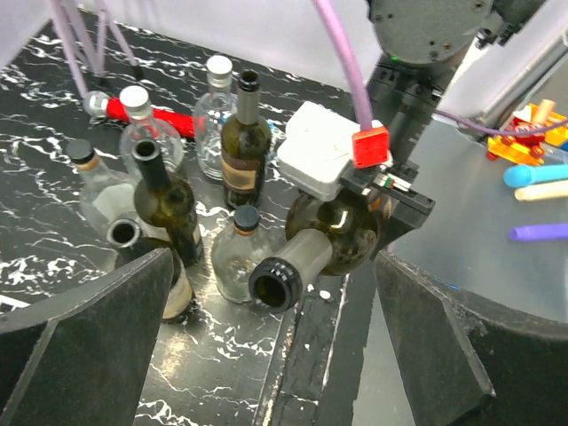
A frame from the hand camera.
Q: If this photo were printed mirror-reversed across a two-page spread, which page would the dark bottle at [164, 201] be on, right or left?
A) left B) right
A: B)
Q: Camera's-eye view: which sideways move, left or right, would carry the gripper clear of the wine bottle at [125, 237]?
A) right B) left
A: A)
Q: If the gripper slid straight sideways into the black cap at [80, 150], which side of the black cap at [80, 150], as the camera sees it, would take the hit, right or left?
A) right B) left
A: A)
